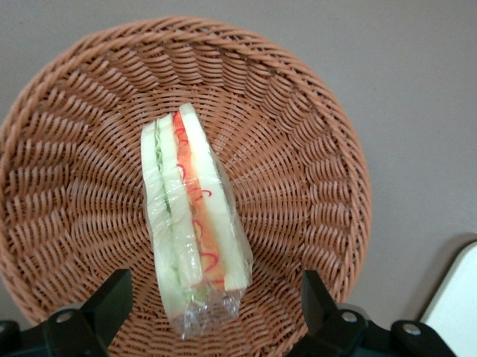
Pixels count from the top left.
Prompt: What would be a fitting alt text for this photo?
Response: A plastic-wrapped sandwich lies in a round woven basket between two black gripper fingers.

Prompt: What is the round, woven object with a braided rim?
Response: It is a wicker-style basket.

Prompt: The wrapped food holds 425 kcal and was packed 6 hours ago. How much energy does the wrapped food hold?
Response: 425 kcal

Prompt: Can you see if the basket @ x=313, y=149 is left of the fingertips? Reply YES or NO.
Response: NO

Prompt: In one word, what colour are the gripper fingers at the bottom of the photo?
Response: Black

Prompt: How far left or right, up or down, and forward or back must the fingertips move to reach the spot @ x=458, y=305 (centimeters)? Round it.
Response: Right by 24 centimetres; down by 9 centimetres; forward by 12 centimetres

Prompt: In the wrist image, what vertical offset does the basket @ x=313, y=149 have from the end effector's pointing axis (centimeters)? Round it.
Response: Up by 7 centimetres

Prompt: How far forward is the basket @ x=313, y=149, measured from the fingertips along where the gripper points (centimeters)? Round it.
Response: 9 centimetres

